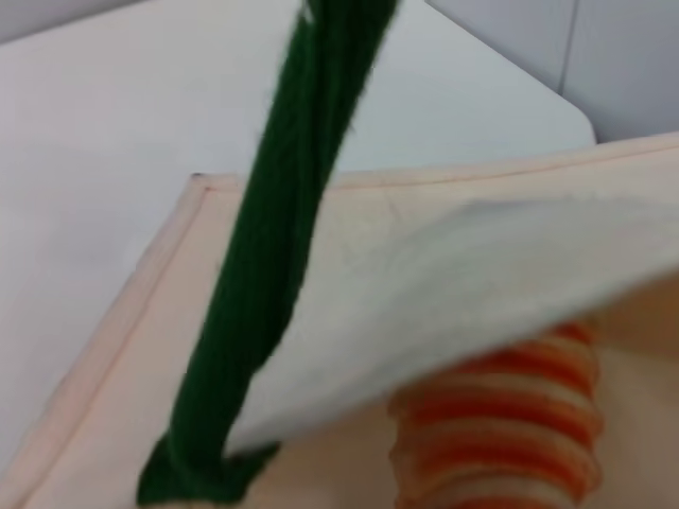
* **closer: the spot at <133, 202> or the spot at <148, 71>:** The spot at <133, 202>
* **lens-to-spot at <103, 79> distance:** 492mm
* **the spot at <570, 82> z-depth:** 441mm
